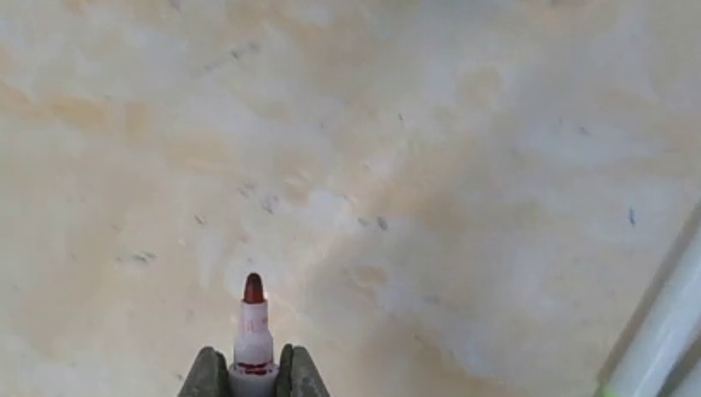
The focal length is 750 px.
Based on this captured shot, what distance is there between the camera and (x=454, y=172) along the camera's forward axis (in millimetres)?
177

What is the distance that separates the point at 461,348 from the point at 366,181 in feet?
0.15

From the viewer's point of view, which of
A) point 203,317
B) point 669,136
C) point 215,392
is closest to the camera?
point 215,392

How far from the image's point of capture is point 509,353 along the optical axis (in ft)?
0.58

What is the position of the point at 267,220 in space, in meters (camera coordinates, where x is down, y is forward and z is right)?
(0.006, 0.186, -0.021)

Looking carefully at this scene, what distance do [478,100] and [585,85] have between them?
2.3 cm

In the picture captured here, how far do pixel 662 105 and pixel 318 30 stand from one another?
0.08 meters

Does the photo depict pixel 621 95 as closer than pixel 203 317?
Yes

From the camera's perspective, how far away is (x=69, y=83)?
0.19 meters

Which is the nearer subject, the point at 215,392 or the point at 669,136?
the point at 215,392

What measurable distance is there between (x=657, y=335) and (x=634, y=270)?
15 millimetres

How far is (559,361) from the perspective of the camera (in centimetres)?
17.6

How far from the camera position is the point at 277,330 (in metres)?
0.19

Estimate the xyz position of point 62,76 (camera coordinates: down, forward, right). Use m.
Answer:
(-0.032, 0.194, -0.076)

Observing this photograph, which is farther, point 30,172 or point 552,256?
point 30,172

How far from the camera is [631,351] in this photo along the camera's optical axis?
170 millimetres

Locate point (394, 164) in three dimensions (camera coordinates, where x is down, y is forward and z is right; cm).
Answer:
(-0.8, 17.9, 1.0)

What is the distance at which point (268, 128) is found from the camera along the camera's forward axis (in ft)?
0.60

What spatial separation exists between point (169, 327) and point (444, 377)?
0.07 metres

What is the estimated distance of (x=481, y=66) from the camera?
0.571ft

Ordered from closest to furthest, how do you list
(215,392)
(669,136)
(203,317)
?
(215,392) → (669,136) → (203,317)

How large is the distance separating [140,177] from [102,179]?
11 mm

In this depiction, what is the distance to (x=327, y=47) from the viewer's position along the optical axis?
7.09 inches
